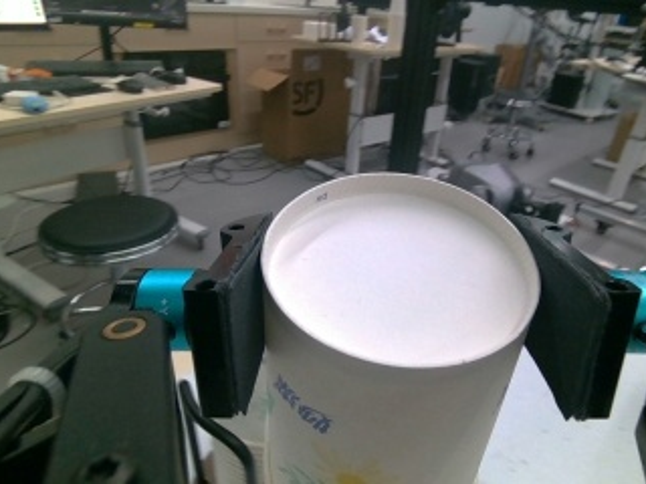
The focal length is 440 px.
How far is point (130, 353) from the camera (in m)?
0.062
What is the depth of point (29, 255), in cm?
165.4
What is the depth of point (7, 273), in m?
1.437
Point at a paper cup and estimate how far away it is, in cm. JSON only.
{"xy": [400, 271], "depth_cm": 8.1}
